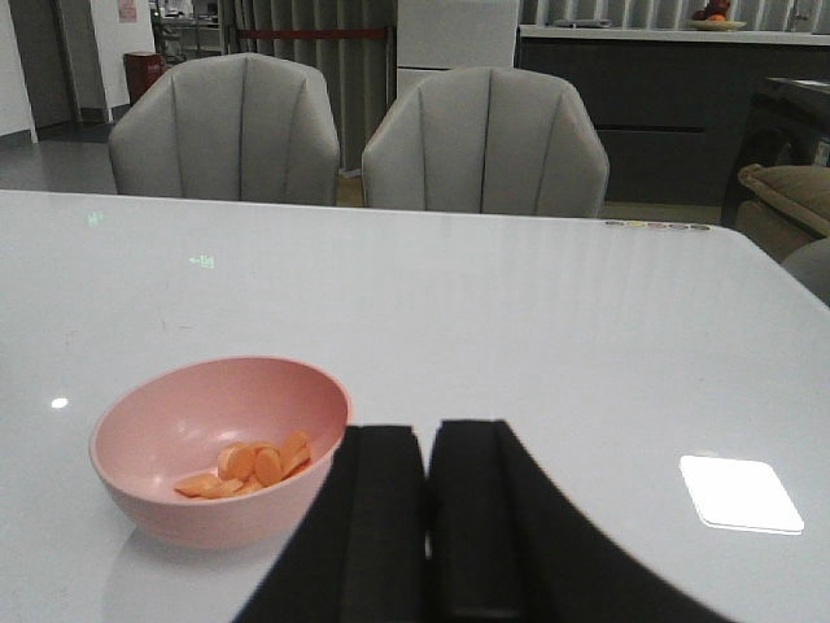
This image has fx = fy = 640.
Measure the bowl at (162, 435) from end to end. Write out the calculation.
Actual size ~ 13.2 cm
Opposite edges: (107, 492), (350, 408)
Apparent size = sqrt((350 - 107)**2 + (492 - 408)**2) = 257 px
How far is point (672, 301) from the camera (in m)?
0.646
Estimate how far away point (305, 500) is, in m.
0.331
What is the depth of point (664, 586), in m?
0.070
